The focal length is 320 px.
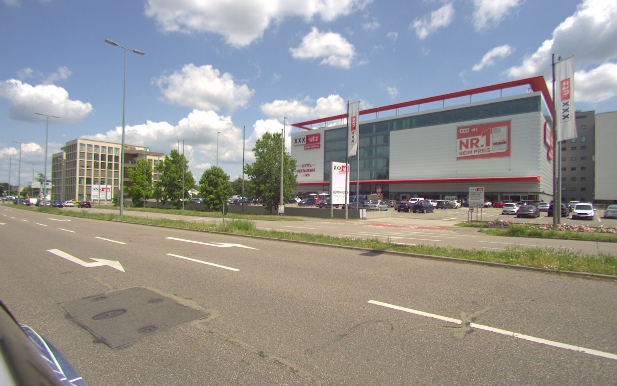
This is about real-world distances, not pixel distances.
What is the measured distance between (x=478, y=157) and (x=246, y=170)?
61.6 meters

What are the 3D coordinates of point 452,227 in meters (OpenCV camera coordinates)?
(10.81, 2.49, 23.22)

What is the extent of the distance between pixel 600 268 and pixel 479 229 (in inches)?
607

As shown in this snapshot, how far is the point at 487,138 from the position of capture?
7567 cm

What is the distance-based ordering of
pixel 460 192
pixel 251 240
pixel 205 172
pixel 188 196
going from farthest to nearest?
pixel 460 192 > pixel 188 196 > pixel 205 172 > pixel 251 240

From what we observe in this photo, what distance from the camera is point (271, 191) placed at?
3843 centimetres

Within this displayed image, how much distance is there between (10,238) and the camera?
13.2 m

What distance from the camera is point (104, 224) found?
2039cm

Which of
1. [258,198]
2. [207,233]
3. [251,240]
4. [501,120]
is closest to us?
[251,240]

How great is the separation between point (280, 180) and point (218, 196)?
563 inches

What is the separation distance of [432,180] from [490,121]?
1862cm

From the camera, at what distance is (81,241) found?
11.6 m

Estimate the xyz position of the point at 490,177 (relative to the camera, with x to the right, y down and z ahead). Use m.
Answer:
(41.00, -3.11, 70.28)

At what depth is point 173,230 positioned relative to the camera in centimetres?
1561

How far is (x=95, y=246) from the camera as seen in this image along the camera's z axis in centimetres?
1013

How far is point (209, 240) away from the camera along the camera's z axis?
1146 cm

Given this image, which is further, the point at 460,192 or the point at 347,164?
the point at 460,192

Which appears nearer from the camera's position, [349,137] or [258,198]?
[349,137]

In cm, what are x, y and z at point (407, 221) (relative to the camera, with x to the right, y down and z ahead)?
(979, 270, 3025)

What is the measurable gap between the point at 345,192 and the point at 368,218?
11.2ft

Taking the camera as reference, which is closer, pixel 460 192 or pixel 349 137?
pixel 349 137

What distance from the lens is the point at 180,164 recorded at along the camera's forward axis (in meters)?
57.5

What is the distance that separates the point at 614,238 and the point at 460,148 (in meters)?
70.3
